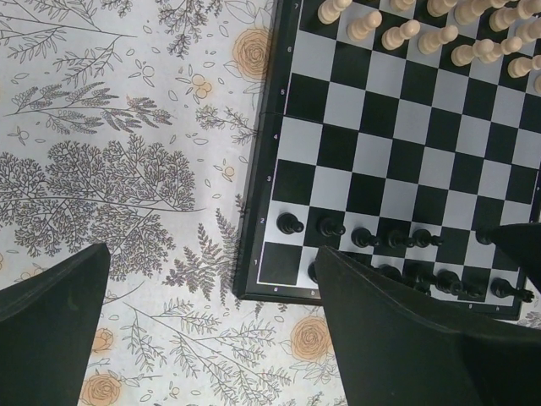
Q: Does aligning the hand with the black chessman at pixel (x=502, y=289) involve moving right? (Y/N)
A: Y
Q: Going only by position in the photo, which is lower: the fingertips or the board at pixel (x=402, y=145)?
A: the fingertips
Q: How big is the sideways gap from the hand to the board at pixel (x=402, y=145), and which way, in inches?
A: right 6 inches
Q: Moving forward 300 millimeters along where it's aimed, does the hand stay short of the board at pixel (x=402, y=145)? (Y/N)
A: N
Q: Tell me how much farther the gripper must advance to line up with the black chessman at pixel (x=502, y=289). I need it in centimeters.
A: 7 centimeters
